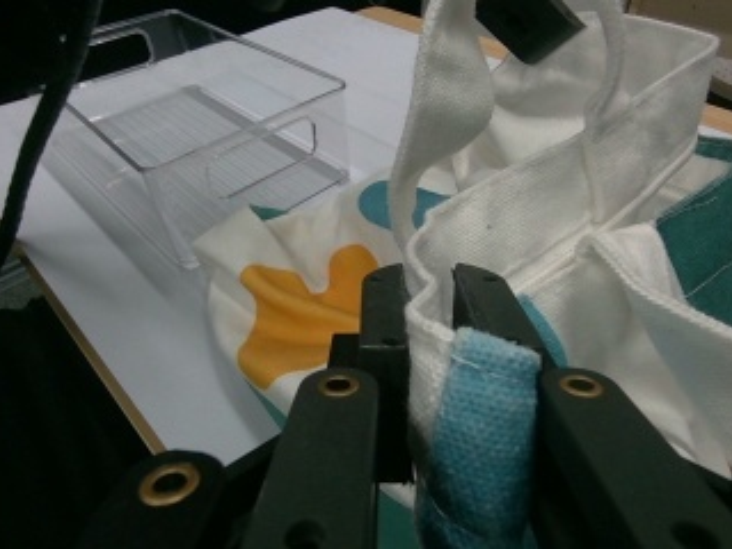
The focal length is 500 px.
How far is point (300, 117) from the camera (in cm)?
33.9
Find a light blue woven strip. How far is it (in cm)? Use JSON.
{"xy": [486, 431], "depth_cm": 7.0}
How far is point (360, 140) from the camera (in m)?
0.44
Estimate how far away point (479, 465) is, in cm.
7.0
